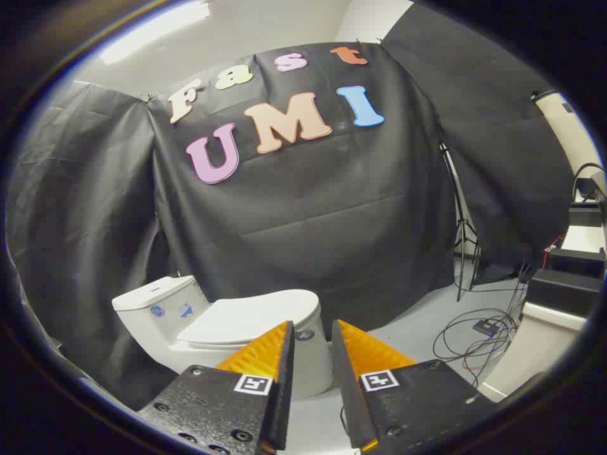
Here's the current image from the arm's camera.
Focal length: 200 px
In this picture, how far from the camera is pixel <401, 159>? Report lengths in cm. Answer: 80.6 centimeters
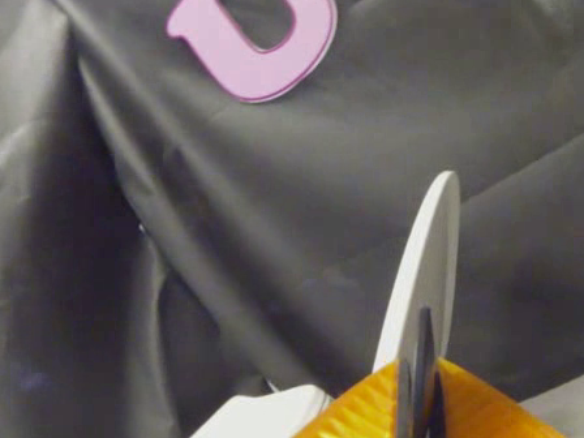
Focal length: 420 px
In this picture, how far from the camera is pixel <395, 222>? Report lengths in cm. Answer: 60.6 centimeters
